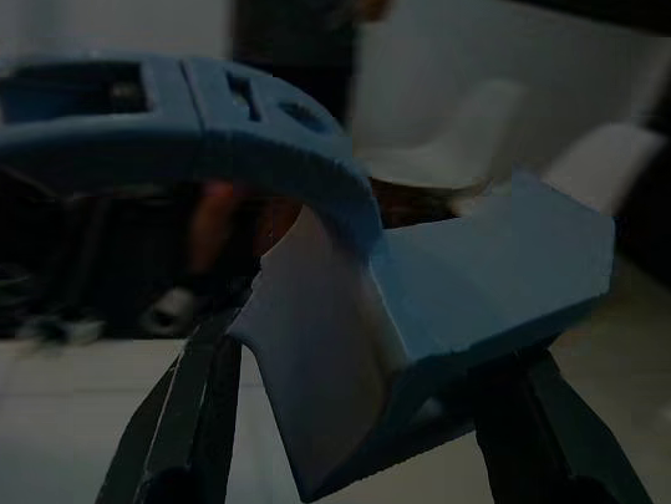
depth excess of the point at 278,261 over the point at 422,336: 0.9 inches
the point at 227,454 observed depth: 3.4 inches
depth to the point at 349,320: 2.8 inches
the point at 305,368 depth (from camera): 3.2 inches
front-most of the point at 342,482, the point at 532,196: the point at 342,482
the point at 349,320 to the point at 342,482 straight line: 1.1 inches
